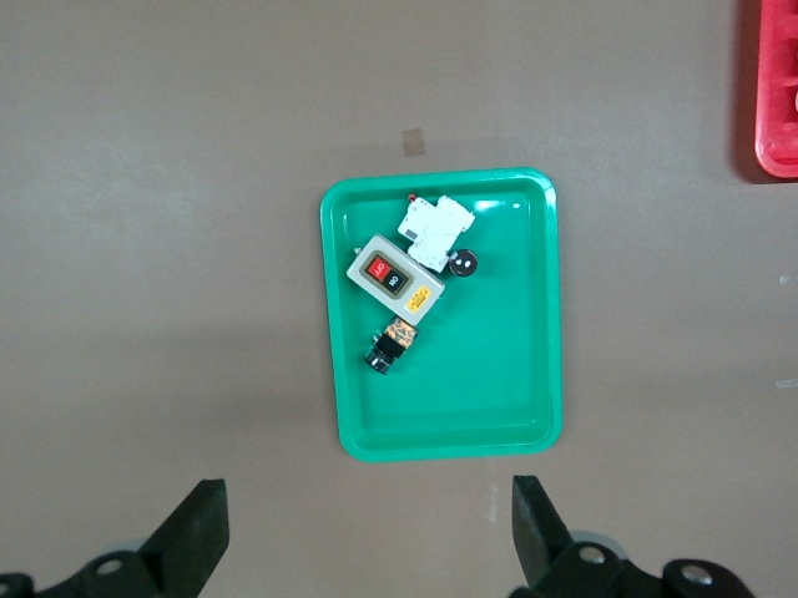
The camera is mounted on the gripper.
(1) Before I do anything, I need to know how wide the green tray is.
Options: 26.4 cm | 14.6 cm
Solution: 26.4 cm
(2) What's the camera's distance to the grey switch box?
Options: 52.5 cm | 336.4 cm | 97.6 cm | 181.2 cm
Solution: 52.5 cm
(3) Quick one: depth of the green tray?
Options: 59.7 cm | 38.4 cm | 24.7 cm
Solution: 59.7 cm
